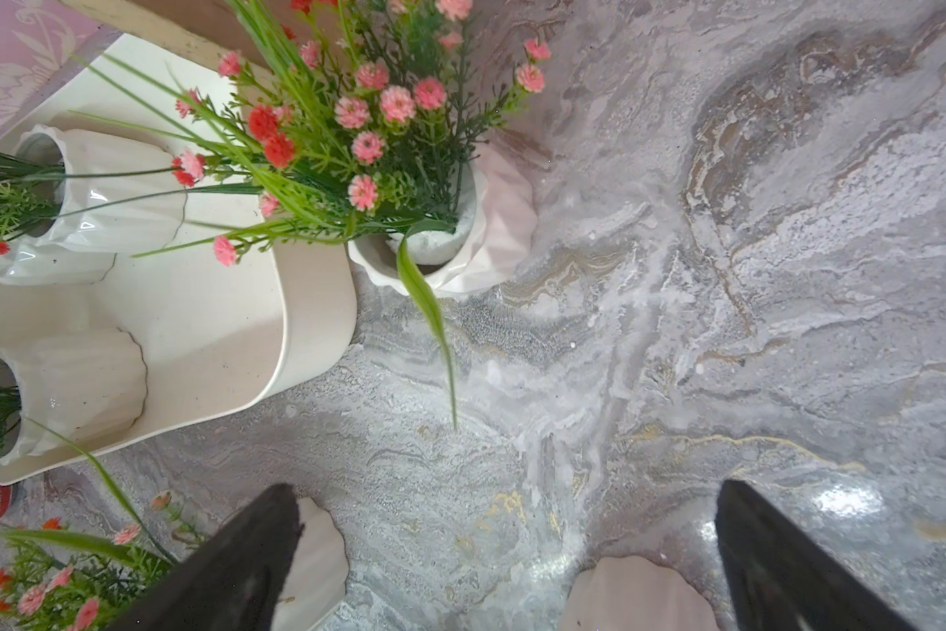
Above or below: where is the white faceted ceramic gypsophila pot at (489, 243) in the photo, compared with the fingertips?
Above
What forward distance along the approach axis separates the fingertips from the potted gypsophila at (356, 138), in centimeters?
8.7cm
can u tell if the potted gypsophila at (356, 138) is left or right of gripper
Left
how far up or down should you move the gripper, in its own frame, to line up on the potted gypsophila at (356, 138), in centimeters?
Up 5.7cm
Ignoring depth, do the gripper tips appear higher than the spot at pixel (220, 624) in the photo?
Yes
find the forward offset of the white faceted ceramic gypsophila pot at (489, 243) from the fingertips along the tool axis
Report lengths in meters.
0.133m
